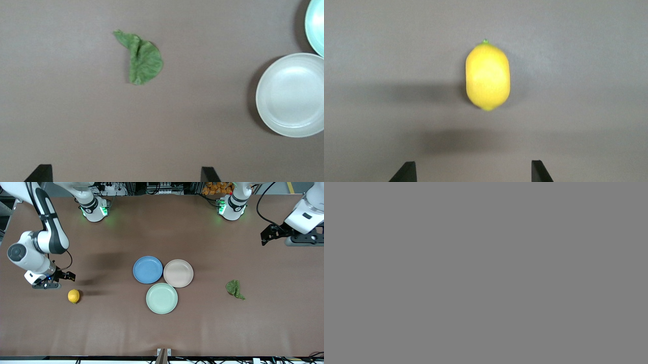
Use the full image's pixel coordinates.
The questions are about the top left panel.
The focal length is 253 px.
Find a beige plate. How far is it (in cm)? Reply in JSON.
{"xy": [299, 94], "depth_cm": 59.0}
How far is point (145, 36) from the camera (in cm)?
60.3
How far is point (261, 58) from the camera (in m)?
0.594
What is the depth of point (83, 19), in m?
0.606
